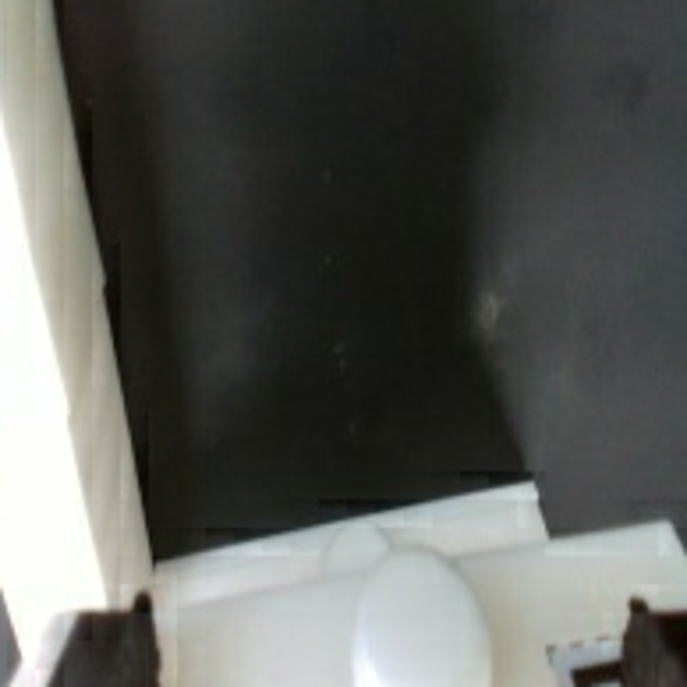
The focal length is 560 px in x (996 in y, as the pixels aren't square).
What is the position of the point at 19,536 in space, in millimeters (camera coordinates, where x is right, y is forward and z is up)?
(-68, 118, -23)

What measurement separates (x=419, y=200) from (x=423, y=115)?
1.2cm

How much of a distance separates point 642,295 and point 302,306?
95 mm

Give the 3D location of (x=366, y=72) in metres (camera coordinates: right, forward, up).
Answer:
(0.005, 0.127, 0.035)

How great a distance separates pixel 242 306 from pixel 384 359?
39 mm

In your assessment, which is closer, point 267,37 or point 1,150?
point 1,150

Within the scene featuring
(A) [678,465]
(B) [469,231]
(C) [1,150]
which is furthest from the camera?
(A) [678,465]

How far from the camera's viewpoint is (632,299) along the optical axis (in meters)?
0.155

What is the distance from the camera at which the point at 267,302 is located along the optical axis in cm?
14.2

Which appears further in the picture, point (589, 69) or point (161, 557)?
point (161, 557)

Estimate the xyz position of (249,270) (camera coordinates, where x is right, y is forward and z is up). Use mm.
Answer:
(-23, 139, 10)

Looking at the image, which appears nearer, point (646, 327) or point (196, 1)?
point (196, 1)

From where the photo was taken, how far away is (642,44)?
133mm

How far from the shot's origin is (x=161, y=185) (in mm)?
130

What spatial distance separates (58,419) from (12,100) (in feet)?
0.114

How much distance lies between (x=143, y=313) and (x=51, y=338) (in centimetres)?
3.4

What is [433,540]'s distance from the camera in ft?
0.540

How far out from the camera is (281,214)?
0.444 feet

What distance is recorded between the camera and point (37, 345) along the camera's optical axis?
0.105m

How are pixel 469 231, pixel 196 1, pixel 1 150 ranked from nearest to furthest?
1. pixel 1 150
2. pixel 196 1
3. pixel 469 231

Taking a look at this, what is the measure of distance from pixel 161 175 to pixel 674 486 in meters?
0.164

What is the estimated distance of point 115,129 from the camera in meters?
0.125

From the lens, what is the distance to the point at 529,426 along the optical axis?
16.5cm
